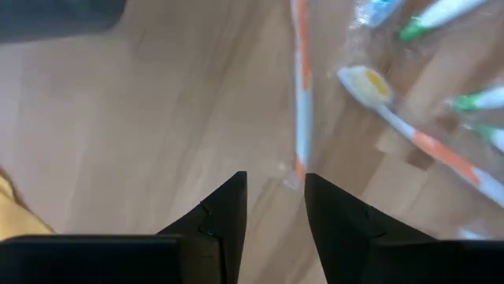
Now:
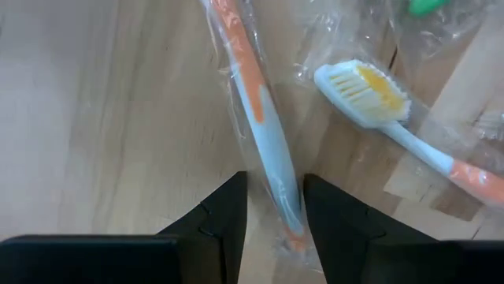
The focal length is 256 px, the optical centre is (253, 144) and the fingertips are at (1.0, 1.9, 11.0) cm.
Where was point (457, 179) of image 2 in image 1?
[418, 143]
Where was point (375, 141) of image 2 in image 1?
[371, 115]
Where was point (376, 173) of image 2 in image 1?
[371, 135]
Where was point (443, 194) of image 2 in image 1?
[410, 152]
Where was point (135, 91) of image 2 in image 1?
[230, 74]
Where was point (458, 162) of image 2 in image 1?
[419, 132]
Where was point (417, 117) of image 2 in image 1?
[396, 102]
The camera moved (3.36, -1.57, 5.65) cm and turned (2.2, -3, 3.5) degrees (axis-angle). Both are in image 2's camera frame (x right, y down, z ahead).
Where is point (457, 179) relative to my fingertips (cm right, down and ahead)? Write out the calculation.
Same point in image 1: (418, 143)
Lens distortion: small
Without the rotation = (418, 143) rotated by (-2.2, 3, -3.5) degrees = (438, 142)
Disparity in y = 142 - 179 = -37 px
Pixels from centre = 142 - 144 = -2 px
Depth = (focal length · move down - pixels from centre · move ahead) / disparity = (256 · (-1.57) - (-2) · 5.65) / (-37) = (-401.92 - (-11.3)) / (-37) = -390.62 / (-37) = 10.6 cm
Right of the camera ≈ 8.6 cm
Down from the camera ≈ 1.5 cm
Offset = (right, down, depth) - fingertips = (8.6, 1.5, 10.6) - (1.0, 1.9, 11.0) = (7.6, -0.4, -0.4) cm
Would the fingertips close on that exact spot? no
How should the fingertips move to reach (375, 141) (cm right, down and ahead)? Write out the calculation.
Same point in image 1: (371, 115)
Lens distortion: small
Without the rotation = (371, 115) rotated by (-2.2, 3, -3.5) degrees = (385, 117)
Disparity in y = 117 - 141 = -24 px
Pixels from centre = 117 - 144 = -27 px
Depth = (focal length · move down - pixels from centre · move ahead) / disparity = (256 · (-1.57) - (-27) · 5.65) / (-24) = (-401.92 - (-152.55)) / (-24) = -249.37 / (-24) = 10.4 cm
Right of the camera = (x - centre x) · depth / focal length = (375 - 253) · 10.4 / 256 = 5.0 cm
Down from the camera = (y - centre y) · depth / focal length = (141 - 144) · 10.4 / 256 = -0.1 cm
Offset = (right, down, depth) - fingertips = (5.0, -0.1, 10.4) - (1.0, 1.9, 11.0) = (4.0, -2.0, -0.6) cm
Would the fingertips close on that exact spot? no
